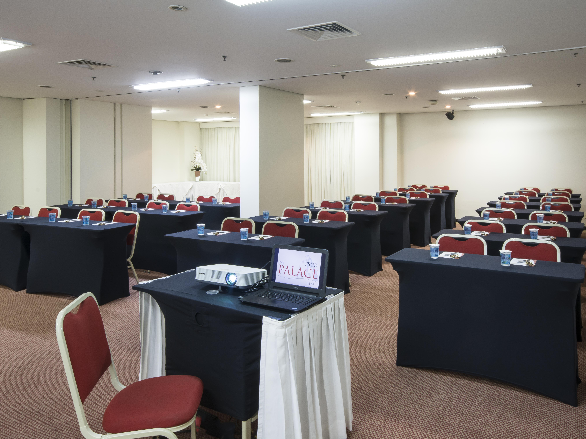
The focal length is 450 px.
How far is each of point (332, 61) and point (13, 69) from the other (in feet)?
16.2

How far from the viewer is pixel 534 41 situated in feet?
17.2

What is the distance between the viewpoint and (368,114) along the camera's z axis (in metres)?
13.4

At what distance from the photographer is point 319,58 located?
244 inches

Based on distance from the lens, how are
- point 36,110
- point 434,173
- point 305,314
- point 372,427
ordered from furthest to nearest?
point 434,173 → point 36,110 → point 372,427 → point 305,314

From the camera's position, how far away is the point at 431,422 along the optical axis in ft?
9.03

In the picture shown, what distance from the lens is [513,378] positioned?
10.1 feet

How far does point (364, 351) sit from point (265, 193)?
536 centimetres

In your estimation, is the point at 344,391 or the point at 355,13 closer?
the point at 344,391

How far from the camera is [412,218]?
8541 millimetres

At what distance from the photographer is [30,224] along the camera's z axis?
545 cm

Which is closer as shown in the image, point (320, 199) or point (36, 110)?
point (36, 110)

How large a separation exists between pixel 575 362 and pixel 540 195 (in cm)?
957

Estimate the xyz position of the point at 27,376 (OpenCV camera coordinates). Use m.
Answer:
(-1.98, 1.17, 3.45)

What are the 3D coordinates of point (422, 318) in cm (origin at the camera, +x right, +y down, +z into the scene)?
(96, 73, 333)

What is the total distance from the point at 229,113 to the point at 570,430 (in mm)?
11753

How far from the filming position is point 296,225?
5146 mm

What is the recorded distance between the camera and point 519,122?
12.3 metres

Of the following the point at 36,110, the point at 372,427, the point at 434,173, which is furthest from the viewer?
the point at 434,173

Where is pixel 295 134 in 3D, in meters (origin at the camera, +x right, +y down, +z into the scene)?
(0.07, -1.78, 9.53)

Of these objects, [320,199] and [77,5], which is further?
[320,199]

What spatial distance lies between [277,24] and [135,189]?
8241 mm

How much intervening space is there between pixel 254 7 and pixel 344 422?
140 inches
